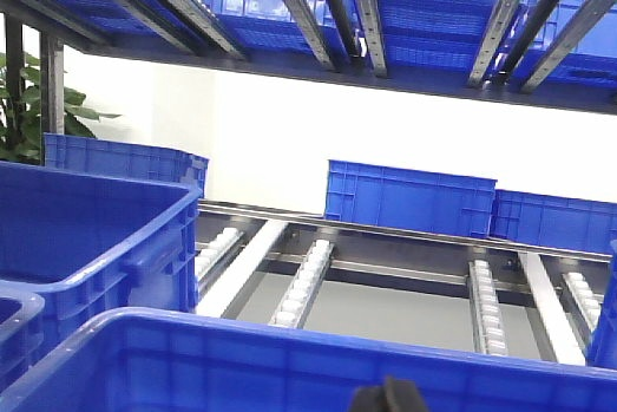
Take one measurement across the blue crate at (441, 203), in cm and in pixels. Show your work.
Actual size ≈ 36.2 cm
Edges: (328, 189), (490, 209)
Size in pixels = √((490 - 328)² + (209 - 189)²) = 163 px
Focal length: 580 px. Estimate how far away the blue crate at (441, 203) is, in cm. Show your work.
Distance = focal length · actual size / size in pixels = 580 · 36.2 / 163 = 128.8 cm
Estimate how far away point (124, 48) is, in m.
1.691
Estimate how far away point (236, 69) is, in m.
1.677
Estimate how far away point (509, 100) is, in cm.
160.4
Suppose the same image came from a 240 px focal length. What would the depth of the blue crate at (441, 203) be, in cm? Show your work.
Distance = focal length · actual size / size in pixels = 240 · 36.2 / 163 = 53.3 cm
